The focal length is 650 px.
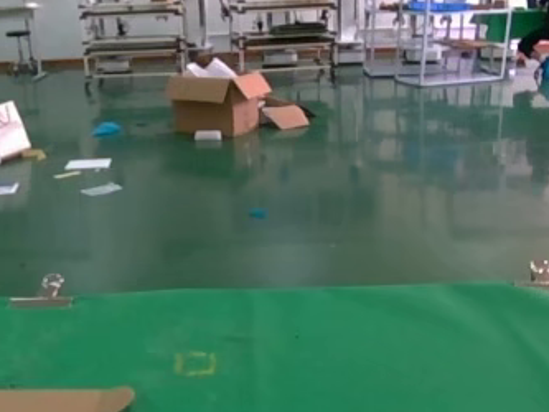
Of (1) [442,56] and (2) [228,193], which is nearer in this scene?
(2) [228,193]

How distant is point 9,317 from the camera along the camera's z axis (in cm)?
73.0

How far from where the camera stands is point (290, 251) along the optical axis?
9.488ft

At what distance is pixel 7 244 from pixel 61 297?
2374 mm

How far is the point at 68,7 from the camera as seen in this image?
7.241 m

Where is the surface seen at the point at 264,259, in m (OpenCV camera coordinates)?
(-0.045, 0.229, 2.812)

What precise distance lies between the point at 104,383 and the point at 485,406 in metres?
0.345

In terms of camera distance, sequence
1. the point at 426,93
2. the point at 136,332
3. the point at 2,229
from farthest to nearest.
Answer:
the point at 426,93 → the point at 2,229 → the point at 136,332

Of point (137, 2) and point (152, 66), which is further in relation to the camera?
point (152, 66)

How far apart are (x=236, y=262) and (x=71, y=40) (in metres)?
5.566

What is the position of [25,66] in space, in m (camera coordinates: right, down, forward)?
(-2.923, -1.635, 7.375)

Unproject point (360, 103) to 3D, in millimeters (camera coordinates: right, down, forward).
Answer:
(774, -940, 5877)

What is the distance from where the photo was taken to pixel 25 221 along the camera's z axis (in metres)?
3.197

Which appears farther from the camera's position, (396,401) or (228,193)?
(228,193)

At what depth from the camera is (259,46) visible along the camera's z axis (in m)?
6.734

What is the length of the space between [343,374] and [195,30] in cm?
704.5

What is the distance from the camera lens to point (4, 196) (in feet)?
11.603

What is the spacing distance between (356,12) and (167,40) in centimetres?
223.0

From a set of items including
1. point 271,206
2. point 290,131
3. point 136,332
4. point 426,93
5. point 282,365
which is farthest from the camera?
point 426,93

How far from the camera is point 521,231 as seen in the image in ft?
10.204

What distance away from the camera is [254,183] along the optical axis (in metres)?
3.780

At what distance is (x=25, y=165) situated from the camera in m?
4.069

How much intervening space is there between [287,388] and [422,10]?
21.272 feet
